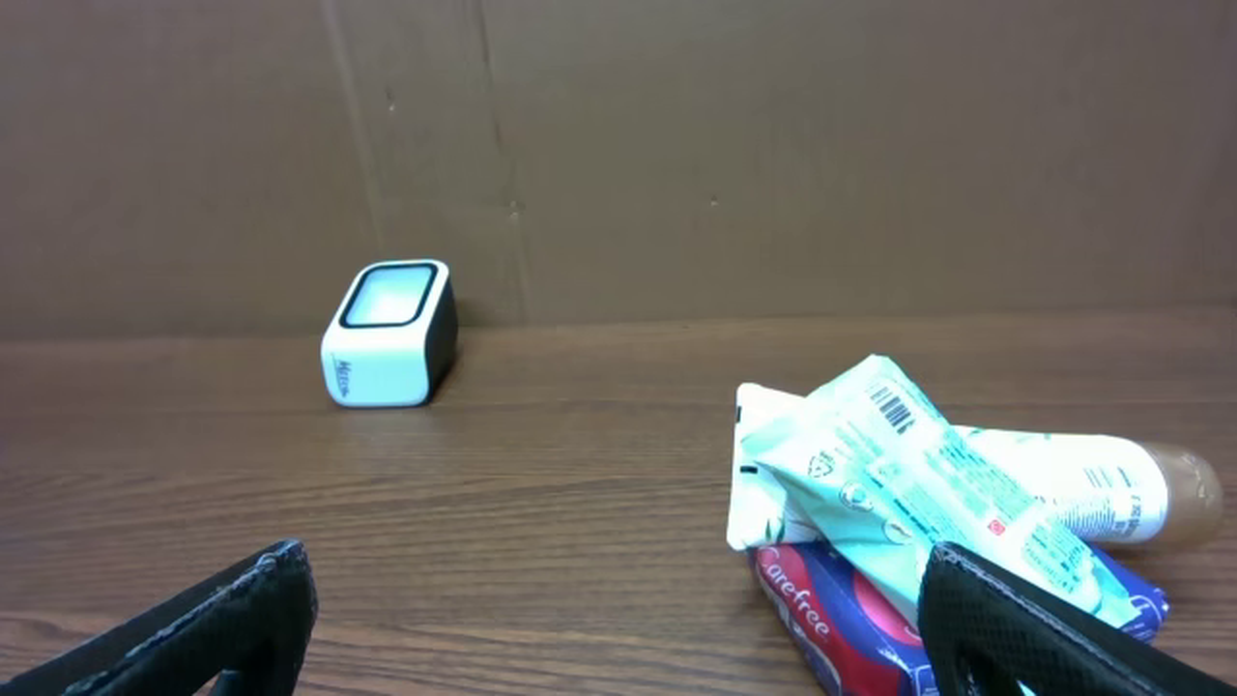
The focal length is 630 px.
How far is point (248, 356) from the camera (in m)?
0.641
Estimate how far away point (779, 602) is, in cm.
28.7
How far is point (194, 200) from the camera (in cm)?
63.9
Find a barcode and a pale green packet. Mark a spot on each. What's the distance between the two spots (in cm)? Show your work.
Barcode: pixel (886, 399), depth ≈ 26.3 cm
Pale green packet: pixel (882, 474), depth ≈ 24.3 cm
Difference in the image plane ≈ 2.9 cm
Depth difference = 26.3 - 24.3 = 2.0 cm
Distance = √(difference in the image plane² + depth difference²) = √(2.9² + 2.0²) = 3.5 cm
